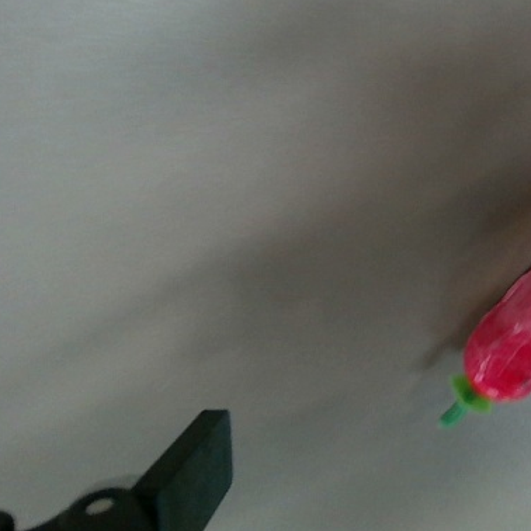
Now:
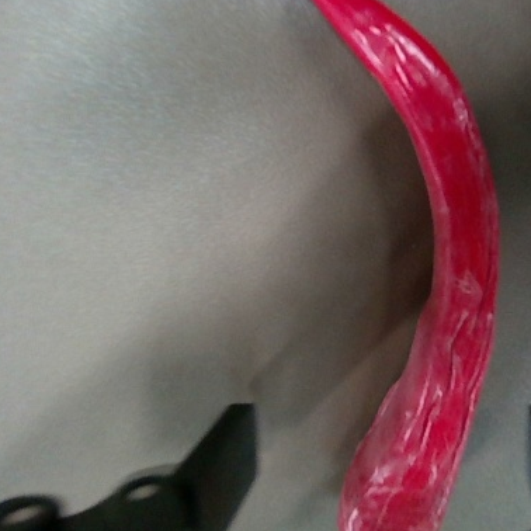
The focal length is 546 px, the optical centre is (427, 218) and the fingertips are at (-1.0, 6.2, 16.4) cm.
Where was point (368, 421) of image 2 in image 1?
[495, 300]
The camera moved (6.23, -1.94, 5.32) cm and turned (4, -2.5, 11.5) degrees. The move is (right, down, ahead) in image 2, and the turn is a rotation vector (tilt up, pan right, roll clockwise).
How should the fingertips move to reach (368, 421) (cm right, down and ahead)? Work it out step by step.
Match in image 1: (495, 300)
Lens distortion: small
With the camera's turn undone = (495, 300) rotated by (-4, 2.5, -11.5) degrees = (539, 322)
Parallax in x = 539 - 368 = 171 px
Pixels from centre = 539 - 427 = 112 px
Depth = (focal length * move right - pixels from centre * move ahead) / parallax = (546 * 6.23 - 112 * 5.32) / 171 = (3401.58 - 595.84) / 171 = 2805.74 / 171 = 16.4 cm
Right of the camera = (x - centre x) * depth / focal length = (368 - 427) * 16.4 / 546 = -1.8 cm
Down from the camera = (y - centre y) * depth / focal length = (421 - 218) * 16.4 / 546 = 6.1 cm
Offset = (right, down, depth) - fingertips = (-1.8, 6.1, 16.4) - (-1.0, 6.2, 16.4) = (-0.8, -0.1, 0.0) cm
Would closing now pinch that exact spot? yes
